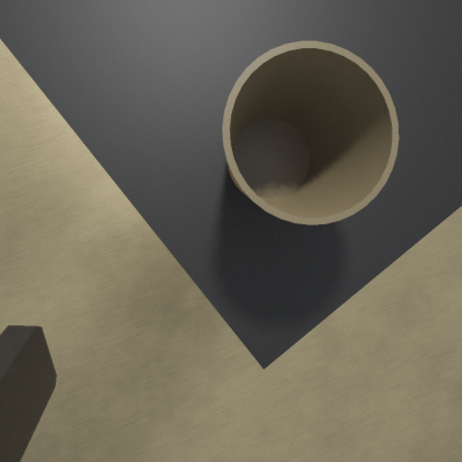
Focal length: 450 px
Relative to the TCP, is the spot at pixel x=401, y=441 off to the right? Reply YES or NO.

YES

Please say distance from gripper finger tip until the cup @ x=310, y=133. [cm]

Around 19.3 cm

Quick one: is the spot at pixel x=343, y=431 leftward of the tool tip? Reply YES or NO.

NO

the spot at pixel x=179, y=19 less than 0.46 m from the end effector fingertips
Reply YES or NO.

YES

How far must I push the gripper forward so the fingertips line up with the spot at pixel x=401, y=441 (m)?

Around 0.120 m

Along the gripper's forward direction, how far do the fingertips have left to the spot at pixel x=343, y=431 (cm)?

Around 11.8 cm

